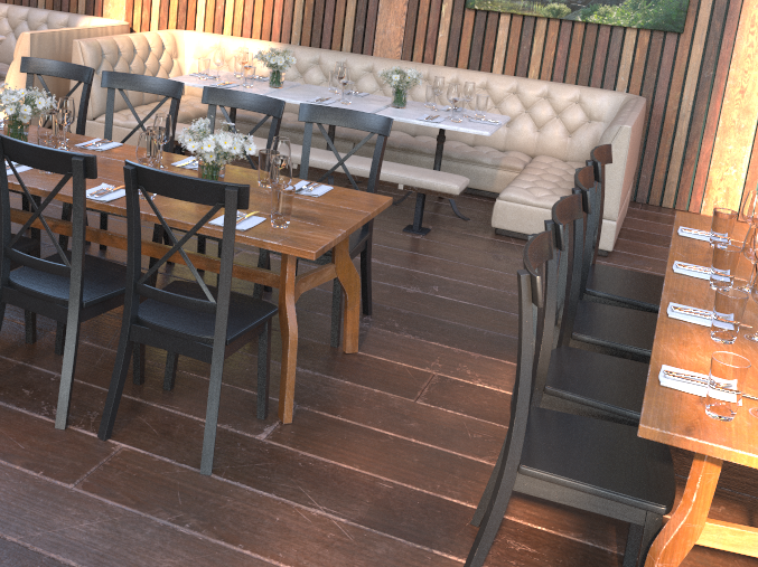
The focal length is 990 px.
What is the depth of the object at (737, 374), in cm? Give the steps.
Endpoints: (733, 352), (713, 418)
True span ≈ 17.5 cm
Span in pixels = √((733 − 713)² + (418 − 352)²) = 69 px
Distance from the camera = focal length × true span ÷ span in pixels = 990 × 17.5 ÷ 69 = 251.1 cm
